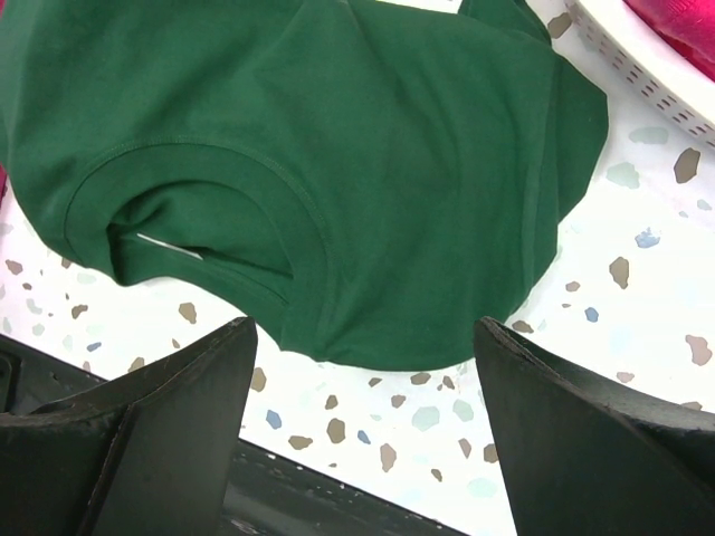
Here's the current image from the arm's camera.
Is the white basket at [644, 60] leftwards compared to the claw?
no
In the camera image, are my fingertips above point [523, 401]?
yes
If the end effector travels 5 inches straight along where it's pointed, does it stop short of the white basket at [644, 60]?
no
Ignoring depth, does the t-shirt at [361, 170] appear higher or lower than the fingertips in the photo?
higher
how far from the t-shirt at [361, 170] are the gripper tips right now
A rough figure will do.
about 0.13 meters
